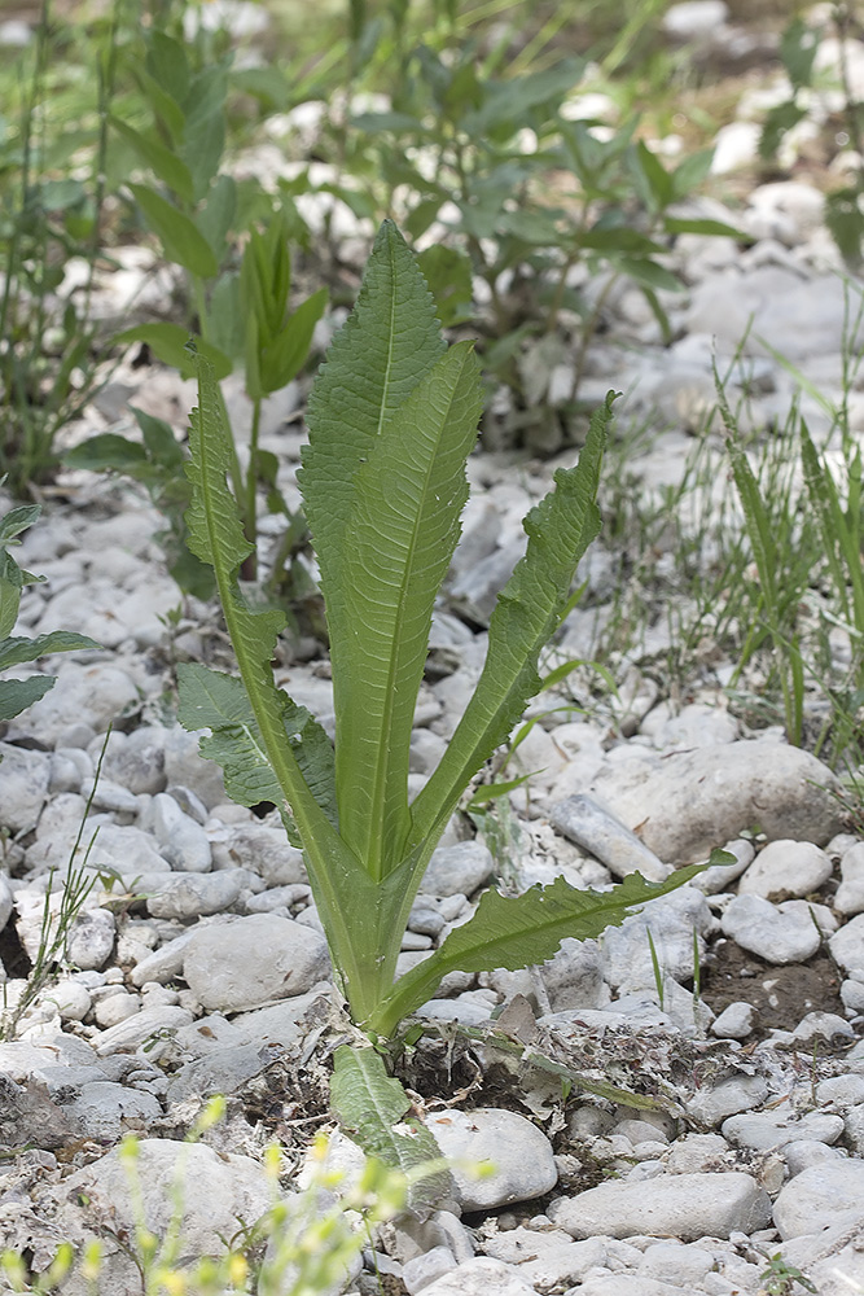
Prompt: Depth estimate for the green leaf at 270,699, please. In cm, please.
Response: 74.1 centimetres.

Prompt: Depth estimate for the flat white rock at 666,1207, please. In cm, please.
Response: 70.6 centimetres.

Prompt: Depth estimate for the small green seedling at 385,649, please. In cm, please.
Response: 73.9 centimetres.

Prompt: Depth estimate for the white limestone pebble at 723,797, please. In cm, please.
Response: 93.1 centimetres.

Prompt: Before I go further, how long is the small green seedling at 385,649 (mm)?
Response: 315 millimetres.

